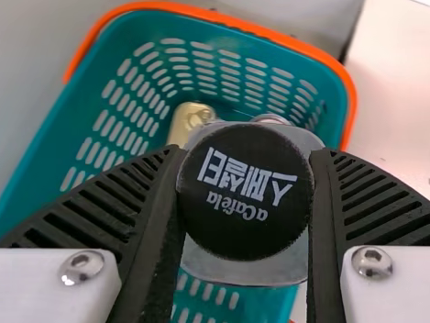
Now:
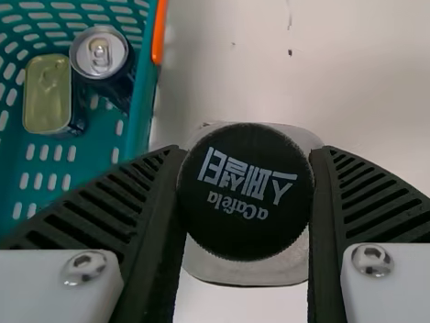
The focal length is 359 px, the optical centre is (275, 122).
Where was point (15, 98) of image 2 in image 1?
[156, 130]
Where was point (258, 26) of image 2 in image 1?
[406, 146]
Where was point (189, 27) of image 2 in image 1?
hidden
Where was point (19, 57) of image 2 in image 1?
[169, 95]
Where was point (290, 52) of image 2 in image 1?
out of view
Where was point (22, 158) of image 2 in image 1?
hidden
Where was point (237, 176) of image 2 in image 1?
moved
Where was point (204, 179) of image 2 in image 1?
moved
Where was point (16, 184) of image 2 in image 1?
hidden
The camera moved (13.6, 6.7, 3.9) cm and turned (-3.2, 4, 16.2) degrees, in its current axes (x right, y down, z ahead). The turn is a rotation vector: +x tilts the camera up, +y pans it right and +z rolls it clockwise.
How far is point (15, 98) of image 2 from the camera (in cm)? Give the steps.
Same point in image 1: (156, 130)
Lens distortion: too large to triangulate
Estimated depth ≈ 45.3 cm
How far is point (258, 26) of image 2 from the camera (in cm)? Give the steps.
Same point in image 1: (406, 146)
Lens distortion: small
With the camera's turn undone = (406, 146) rotated by (3.2, -4, -16.2) degrees = (377, 93)
Shift in x = 377 - 258 = 119 px
Pixels from centre = 377 - 275 = 102 px
Depth = (focal length · move right - pixels from centre · move ahead) / shift = (359 · 13.6 - 102 · 3.9) / 119 = (4882.4 - 397.8) / 119 = 4484.6 / 119 = 37.7 cm
